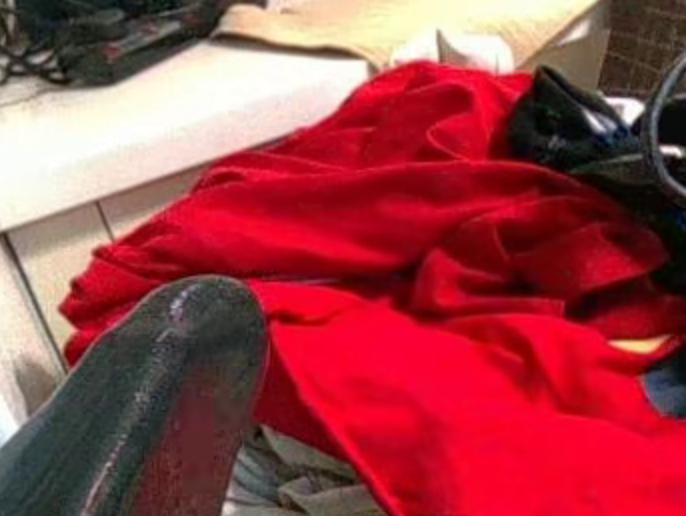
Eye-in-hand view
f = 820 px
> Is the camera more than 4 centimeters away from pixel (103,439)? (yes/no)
yes
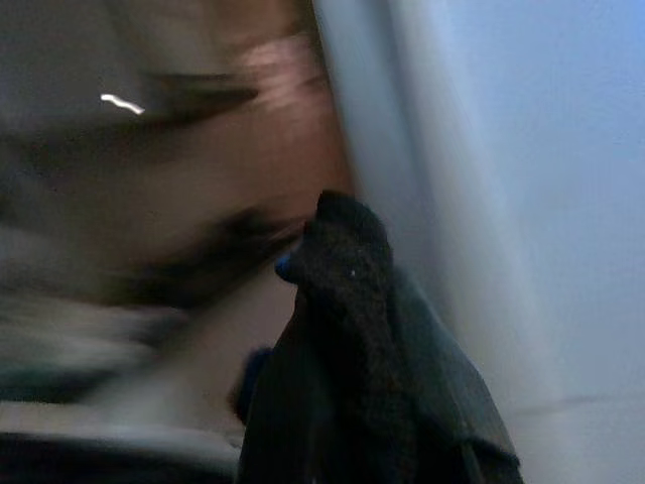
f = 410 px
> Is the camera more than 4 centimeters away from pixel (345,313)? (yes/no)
yes
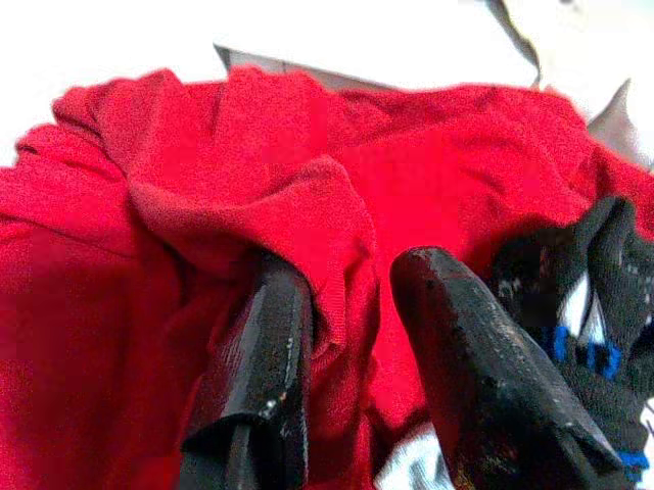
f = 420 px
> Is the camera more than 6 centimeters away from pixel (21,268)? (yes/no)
yes
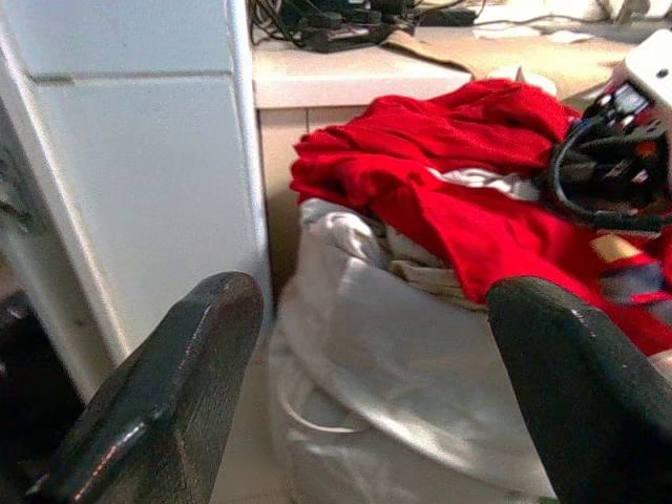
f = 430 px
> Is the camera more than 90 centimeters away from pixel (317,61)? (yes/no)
no
